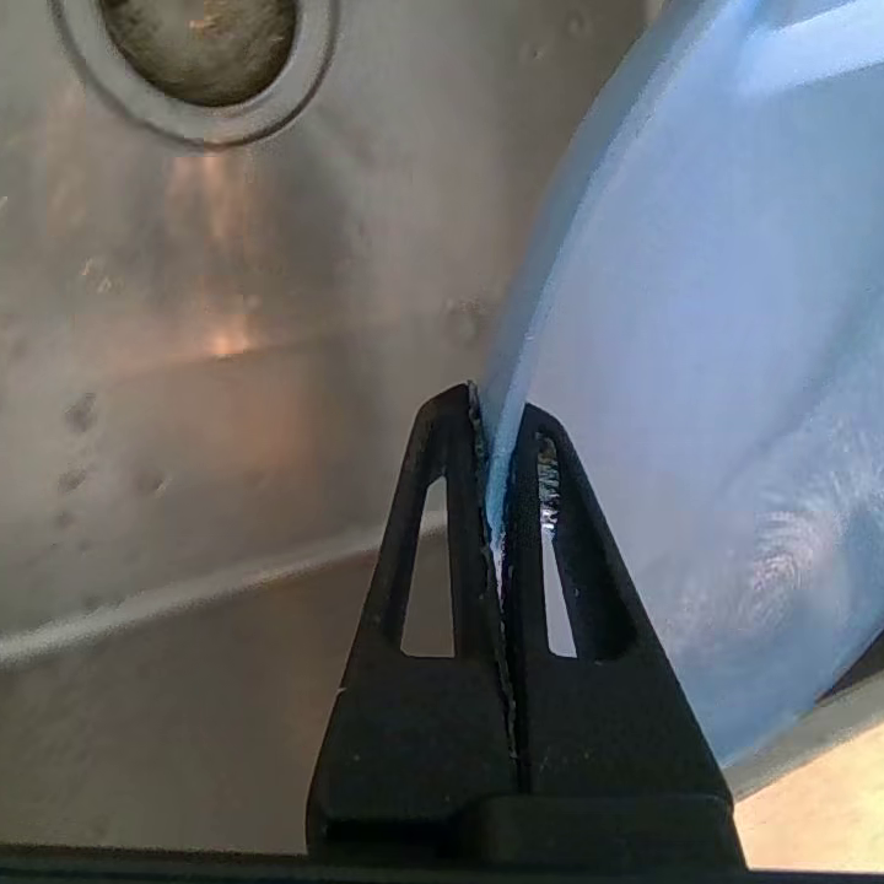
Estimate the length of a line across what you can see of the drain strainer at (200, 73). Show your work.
Physical size ≈ 10.4 cm
Opposite edges: (84, 73), (322, 73)
Size in the image = 322 - 84 = 238 px
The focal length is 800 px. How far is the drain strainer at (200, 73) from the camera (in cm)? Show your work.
Depth = focal length × physical size / size in the image = 800 × 10.4 / 238 = 35.0 cm
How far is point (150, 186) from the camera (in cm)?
35.5
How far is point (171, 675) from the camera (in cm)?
35.1
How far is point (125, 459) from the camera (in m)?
0.373
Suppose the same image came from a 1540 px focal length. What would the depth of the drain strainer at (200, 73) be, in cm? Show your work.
Depth = focal length × physical size / size in the image = 1540 × 10.4 / 238 = 67.3 cm
